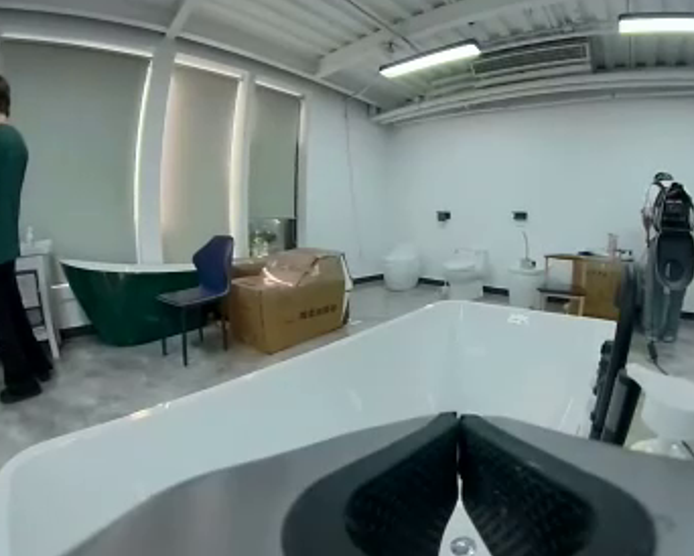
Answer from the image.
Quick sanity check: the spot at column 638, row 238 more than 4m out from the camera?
no
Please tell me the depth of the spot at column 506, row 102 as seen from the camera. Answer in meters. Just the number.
3.226
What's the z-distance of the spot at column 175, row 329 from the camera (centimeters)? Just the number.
272.3
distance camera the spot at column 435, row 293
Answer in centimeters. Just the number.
406.0
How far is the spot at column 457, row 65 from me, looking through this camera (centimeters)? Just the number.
309.6
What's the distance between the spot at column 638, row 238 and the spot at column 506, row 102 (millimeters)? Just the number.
2429
